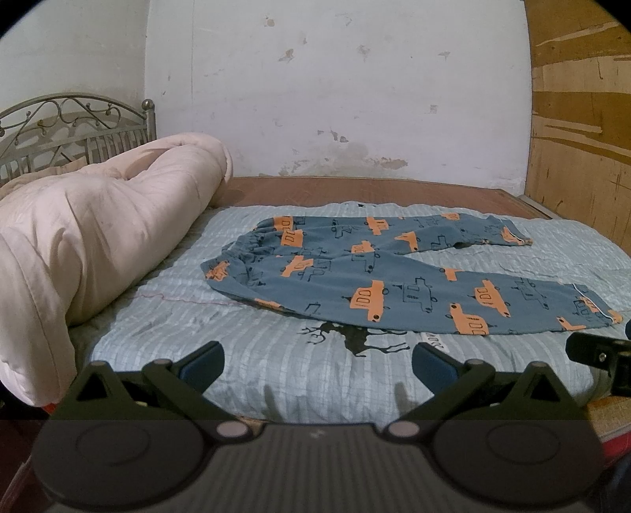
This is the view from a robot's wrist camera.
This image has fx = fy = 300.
**Camera-to-pants at (398, 272) range?**
0.427 m

**Tell me the distance from the camera to the rolled pink duvet at (103, 245).**
0.336 m

**Are the camera and the spot at (544, 124) less than 2 m apart?**
Yes

**Find the distance between the spot at (534, 278) and the camera.**
0.413 m

**how much further back is the spot at (458, 72) compared to the spot at (261, 310)**
0.766 m

**I'm checking: the spot at (416, 458) further than 0.1 m from the camera?**
No

